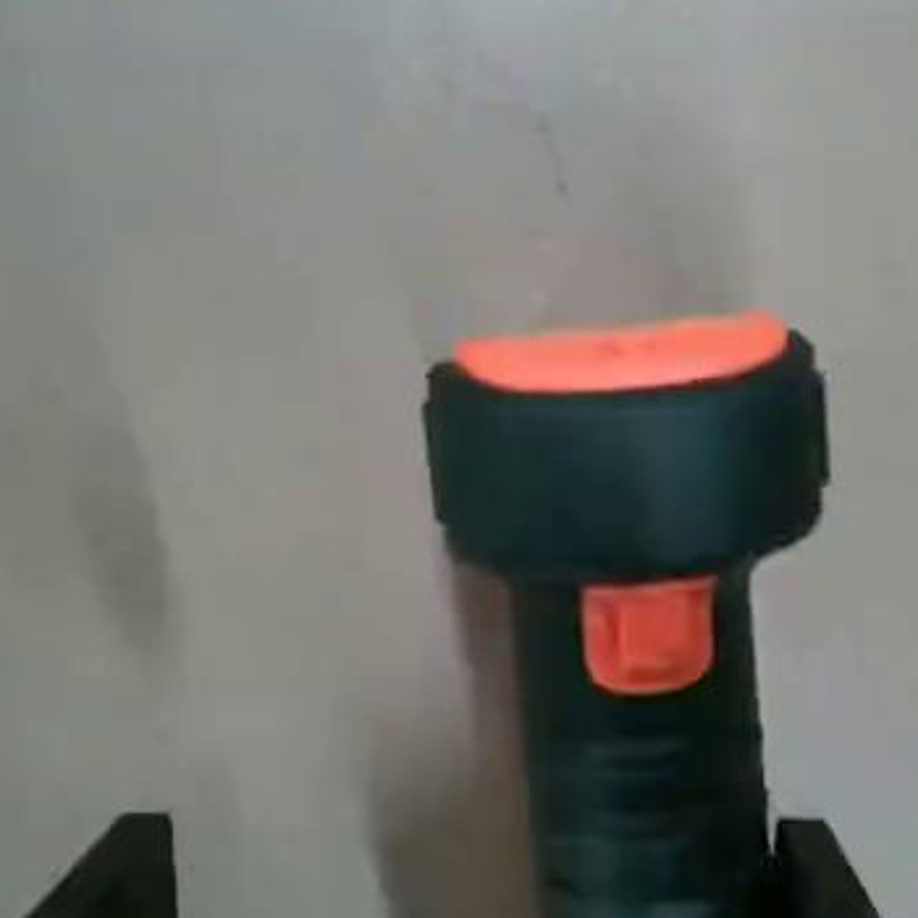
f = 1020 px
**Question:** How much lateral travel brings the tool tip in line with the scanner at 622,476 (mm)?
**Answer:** 19 mm right.

